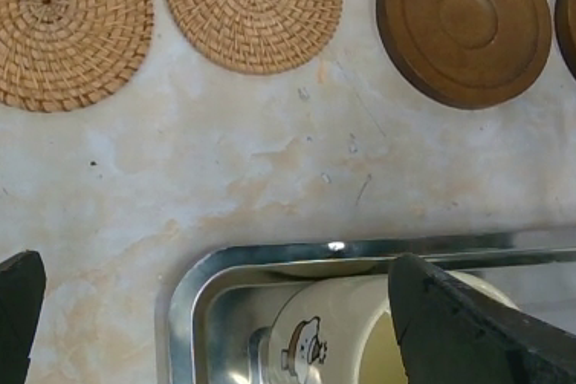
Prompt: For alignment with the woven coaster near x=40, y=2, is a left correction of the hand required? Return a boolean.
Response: true

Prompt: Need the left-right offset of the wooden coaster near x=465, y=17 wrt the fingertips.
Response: right by 14.4 centimetres

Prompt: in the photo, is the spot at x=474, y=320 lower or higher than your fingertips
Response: lower

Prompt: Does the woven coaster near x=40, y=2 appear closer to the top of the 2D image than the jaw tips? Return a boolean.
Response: true

